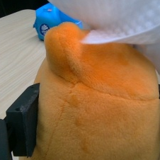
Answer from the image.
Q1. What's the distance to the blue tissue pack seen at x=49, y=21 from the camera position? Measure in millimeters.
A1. about 329 mm

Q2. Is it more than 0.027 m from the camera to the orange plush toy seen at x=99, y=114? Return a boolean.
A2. true

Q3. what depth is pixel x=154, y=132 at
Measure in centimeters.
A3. about 7.0 cm

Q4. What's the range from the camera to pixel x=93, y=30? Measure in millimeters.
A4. about 76 mm

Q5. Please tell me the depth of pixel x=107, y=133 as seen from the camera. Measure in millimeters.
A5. about 64 mm

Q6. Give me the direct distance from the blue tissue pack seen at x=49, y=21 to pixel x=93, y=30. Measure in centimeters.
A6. about 28.1 cm

